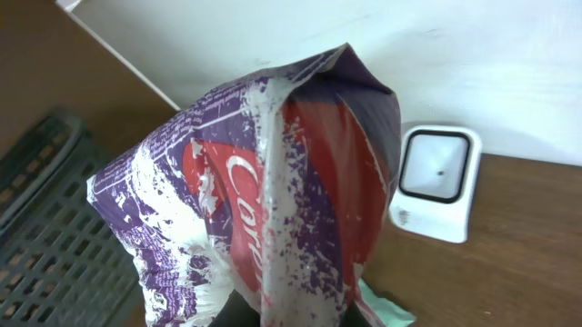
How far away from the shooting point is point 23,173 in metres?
0.614

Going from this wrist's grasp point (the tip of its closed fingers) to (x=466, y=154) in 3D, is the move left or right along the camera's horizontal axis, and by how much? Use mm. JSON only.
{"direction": "right", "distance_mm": 202}

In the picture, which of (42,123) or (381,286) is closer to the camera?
(381,286)

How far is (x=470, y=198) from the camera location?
1.053 feet

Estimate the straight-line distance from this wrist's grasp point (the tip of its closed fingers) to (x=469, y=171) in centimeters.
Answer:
30.7

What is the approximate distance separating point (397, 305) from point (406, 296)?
0.048 ft

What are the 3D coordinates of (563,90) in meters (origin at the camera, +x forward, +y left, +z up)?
(0.276, -0.260, 0.068)

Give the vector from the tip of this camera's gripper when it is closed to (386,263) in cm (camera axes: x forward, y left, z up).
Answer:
(29.1, -12.8, -9.8)

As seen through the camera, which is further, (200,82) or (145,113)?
(145,113)

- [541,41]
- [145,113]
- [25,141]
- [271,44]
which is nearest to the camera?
[541,41]

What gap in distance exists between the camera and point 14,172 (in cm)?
60.2

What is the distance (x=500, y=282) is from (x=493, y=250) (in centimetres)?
3.6

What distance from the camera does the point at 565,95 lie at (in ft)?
0.917

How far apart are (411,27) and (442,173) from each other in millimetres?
165

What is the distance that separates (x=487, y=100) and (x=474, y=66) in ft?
0.168

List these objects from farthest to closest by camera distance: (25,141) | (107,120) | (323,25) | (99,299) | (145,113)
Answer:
1. (145,113)
2. (107,120)
3. (25,141)
4. (99,299)
5. (323,25)

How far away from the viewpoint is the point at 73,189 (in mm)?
419

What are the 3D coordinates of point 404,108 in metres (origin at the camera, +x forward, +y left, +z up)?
(0.414, -0.163, 0.076)

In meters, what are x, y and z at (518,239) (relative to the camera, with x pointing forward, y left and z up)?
(0.331, -0.261, -0.087)

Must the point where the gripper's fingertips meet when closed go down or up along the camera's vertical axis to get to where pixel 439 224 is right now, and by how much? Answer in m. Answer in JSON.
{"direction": "down", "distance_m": 0.038}

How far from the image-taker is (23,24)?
0.615 meters

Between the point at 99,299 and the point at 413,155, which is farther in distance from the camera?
the point at 99,299

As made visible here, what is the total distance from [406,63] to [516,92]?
0.115m

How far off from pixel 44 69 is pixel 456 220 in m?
0.842

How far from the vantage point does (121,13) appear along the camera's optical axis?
1.906 ft

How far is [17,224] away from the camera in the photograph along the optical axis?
1.243 ft

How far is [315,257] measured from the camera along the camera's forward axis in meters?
0.064
